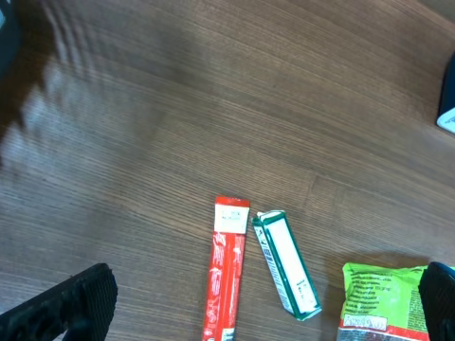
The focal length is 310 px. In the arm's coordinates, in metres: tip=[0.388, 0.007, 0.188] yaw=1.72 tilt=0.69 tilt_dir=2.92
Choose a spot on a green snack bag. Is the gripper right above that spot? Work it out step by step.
Green snack bag: pixel (381, 313)
Where the gripper would land: (206, 244)
Offset right in the picture ≈ 0.173 m
Offset up in the picture ≈ -0.068 m
Picture right, in the arm's axes = (cos(yaw), sin(yaw)) = (cos(1.72), sin(1.72)) = (-0.149, 0.989)
Picture up, in the arm's axes = (-sin(yaw), cos(yaw)) = (-0.989, -0.149)
Move = offset right × picture right + offset up × picture up = 0.173 × (-0.149, 0.989) + (-0.068) × (-0.989, -0.149) = (0.041, 0.181) m
New position = tip + move = (0.388, 0.007) + (0.041, 0.181) = (0.429, 0.188) m
Length of the move = √(0.041² + 0.181²) = 0.186 m
Lined up (within 0.02 m)? 0.186 ≥ 0.02, so no
